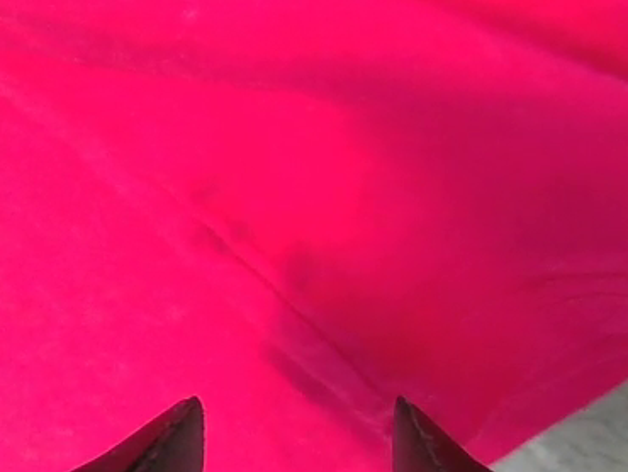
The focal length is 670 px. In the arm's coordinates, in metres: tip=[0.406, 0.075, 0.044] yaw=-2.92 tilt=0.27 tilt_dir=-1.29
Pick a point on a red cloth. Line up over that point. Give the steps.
Red cloth: at (95, 175)
Where the gripper would land: (301, 343)
Error right in the image ≈ -0.045 m
Error up in the image ≈ 0.045 m
Image right, in the arm's axes = (cos(yaw), sin(yaw)) = (cos(-2.92), sin(-2.92)) = (-0.976, -0.220)
Image up, in the arm's axes = (-sin(yaw), cos(yaw)) = (0.220, -0.976)
Move = error right × image right + error up × image up = -0.045 × (-0.976, -0.220) + 0.045 × (0.220, -0.976) = (0.054, -0.034) m
Target = tip + move = (0.406, 0.075) + (0.054, -0.034) = (0.460, 0.041) m
Distance to move = √(0.054² + (-0.034)²) = 0.064 m
Already lined up (within 0.02 m)? 0.064 ≥ 0.02, so no
